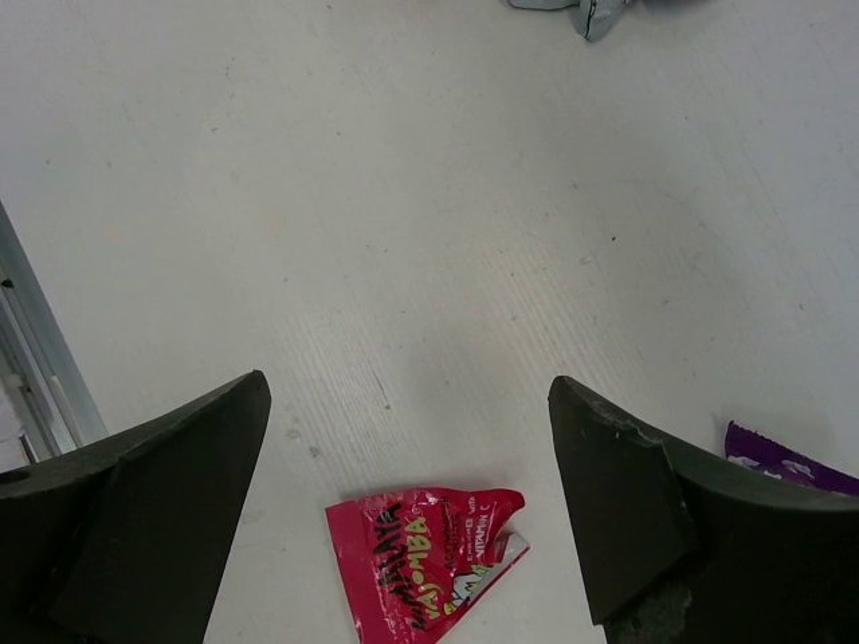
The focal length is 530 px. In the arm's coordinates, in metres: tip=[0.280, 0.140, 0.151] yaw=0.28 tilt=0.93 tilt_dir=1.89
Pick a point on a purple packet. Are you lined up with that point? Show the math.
Purple packet: pixel (749, 450)
Going straight down, the gripper lands at: (432, 371)
Offset right in the image ~ 0.156 m
Offset up in the image ~ -0.037 m
Image right, in the arm's axes = (cos(yaw), sin(yaw)) = (cos(0.28), sin(0.28)) = (0.961, 0.276)
Image up, in the arm's axes = (-sin(yaw), cos(yaw)) = (-0.276, 0.961)
Move = offset right * image right + offset up * image up = 0.156 * (0.961, 0.276) + (-0.037) * (-0.276, 0.961) = (0.160, 0.007) m
Goal = tip + move = (0.280, 0.140) + (0.160, 0.007) = (0.440, 0.147) m
Distance to move = sqrt(0.160**2 + 0.007**2) = 0.160 m
Lined up (within 0.02 m)? 0.160 >= 0.02, so no
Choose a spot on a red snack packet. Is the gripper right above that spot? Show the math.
Red snack packet: pixel (422, 550)
Going straight down, the gripper lands at: (432, 371)
Offset right in the image ~ -0.005 m
Offset up in the image ~ -0.092 m
Image right, in the arm's axes = (cos(yaw), sin(yaw)) = (cos(0.28), sin(0.28)) = (0.961, 0.276)
Image up, in the arm's axes = (-sin(yaw), cos(yaw)) = (-0.276, 0.961)
Move = offset right * image right + offset up * image up = -0.005 * (0.961, 0.276) + (-0.092) * (-0.276, 0.961) = (0.021, -0.090) m
Goal = tip + move = (0.280, 0.140) + (0.021, -0.090) = (0.301, 0.050) m
Distance to move = sqrt(0.021**2 + (-0.090)**2) = 0.092 m
Lined up (within 0.02 m)? 0.092 >= 0.02, so no
